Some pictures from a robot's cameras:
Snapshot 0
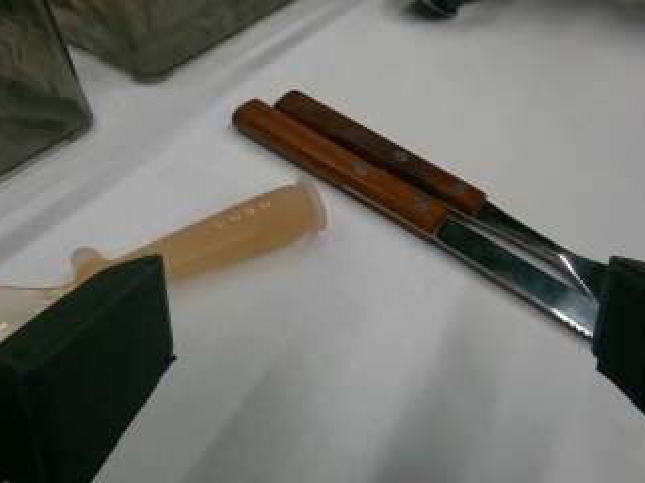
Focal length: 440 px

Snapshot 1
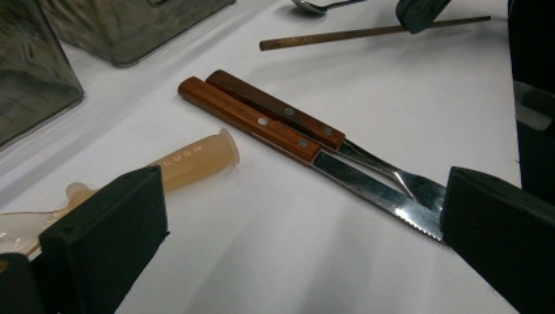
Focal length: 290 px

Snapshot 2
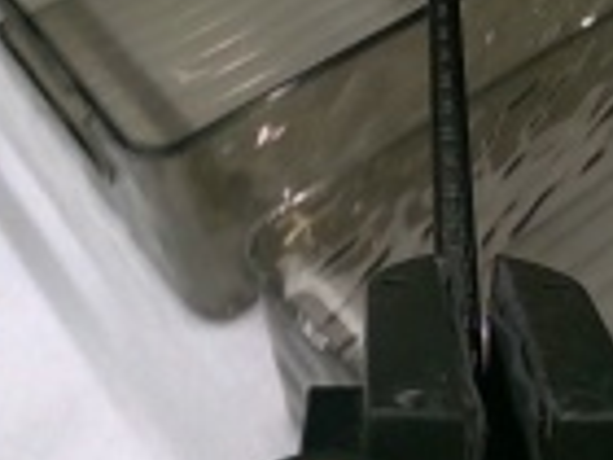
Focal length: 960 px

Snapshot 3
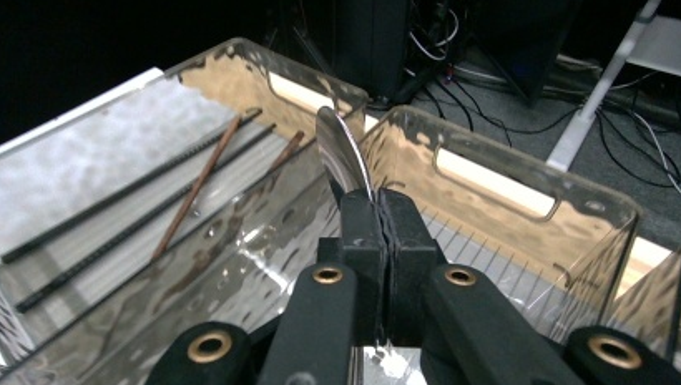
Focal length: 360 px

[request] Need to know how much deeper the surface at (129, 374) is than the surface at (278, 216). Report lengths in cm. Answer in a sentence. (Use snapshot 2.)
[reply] The surface at (129, 374) is more remote from the camera than the surface at (278, 216) by 7.1 cm.
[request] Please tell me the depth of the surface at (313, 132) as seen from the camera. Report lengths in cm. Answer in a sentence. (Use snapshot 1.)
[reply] From the lens, the surface at (313, 132) is about 16.8 cm away.
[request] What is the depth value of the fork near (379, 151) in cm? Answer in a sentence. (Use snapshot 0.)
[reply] From the lens, the fork near (379, 151) is about 17.7 cm away.
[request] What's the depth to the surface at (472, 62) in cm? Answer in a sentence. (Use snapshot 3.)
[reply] From the lens, the surface at (472, 62) is about 157.8 cm away.
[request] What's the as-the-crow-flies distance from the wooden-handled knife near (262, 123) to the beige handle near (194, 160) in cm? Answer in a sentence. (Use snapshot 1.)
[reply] The direct distance between the wooden-handled knife near (262, 123) and the beige handle near (194, 160) works out to 4.7 cm.
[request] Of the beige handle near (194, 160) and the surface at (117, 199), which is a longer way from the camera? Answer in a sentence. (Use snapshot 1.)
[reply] Between the beige handle near (194, 160) and the surface at (117, 199), the greater distance from the camera belongs to the beige handle near (194, 160).
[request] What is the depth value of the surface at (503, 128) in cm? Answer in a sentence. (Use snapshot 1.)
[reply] The image puts the surface at (503, 128) at a depth of 20.5 cm.
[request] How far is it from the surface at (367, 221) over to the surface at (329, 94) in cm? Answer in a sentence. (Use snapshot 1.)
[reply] The direct distance between the surface at (367, 221) and the surface at (329, 94) works out to 10.0 cm.
